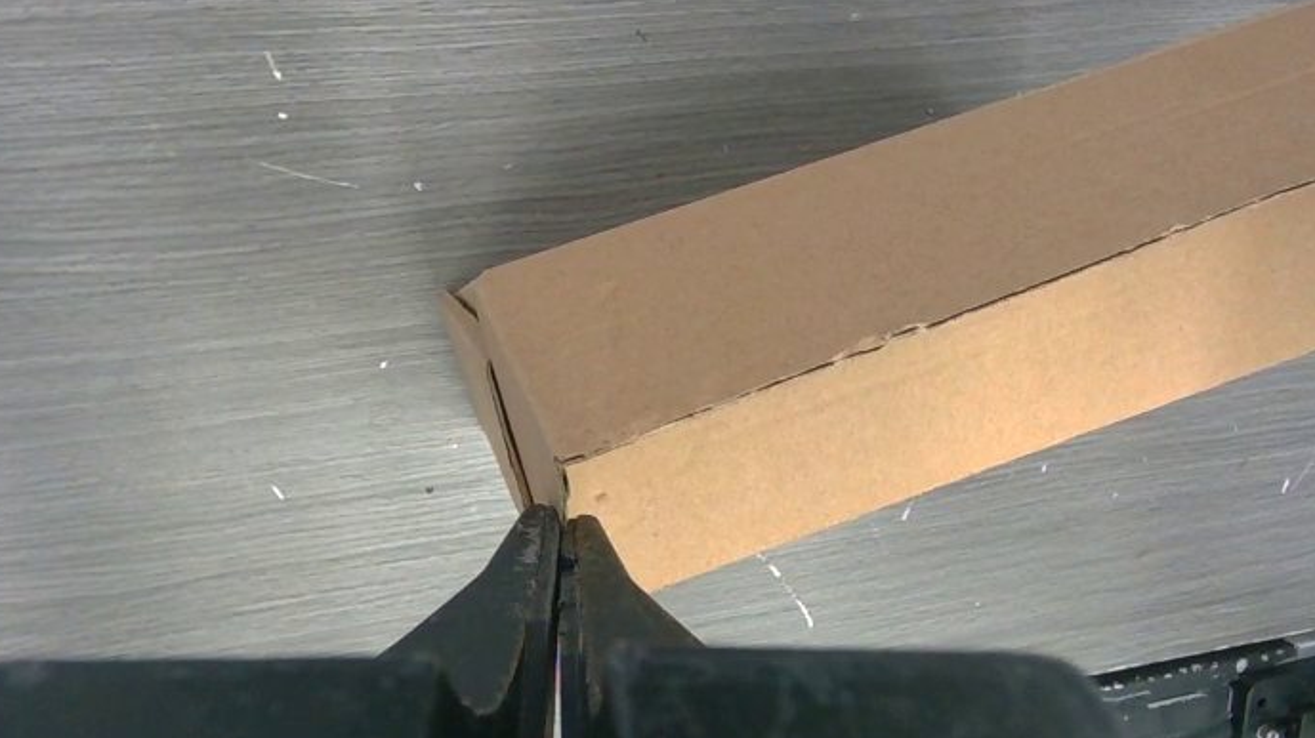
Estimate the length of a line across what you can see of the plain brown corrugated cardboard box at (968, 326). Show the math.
Actual size ≈ 8.1 cm
Edge pixels: (905, 133), (1012, 458)
Apparent size = √((1012 − 905)² + (458 − 133)²) = 342 px
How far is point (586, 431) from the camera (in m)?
0.153
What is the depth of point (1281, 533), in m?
0.461
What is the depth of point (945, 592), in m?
0.425
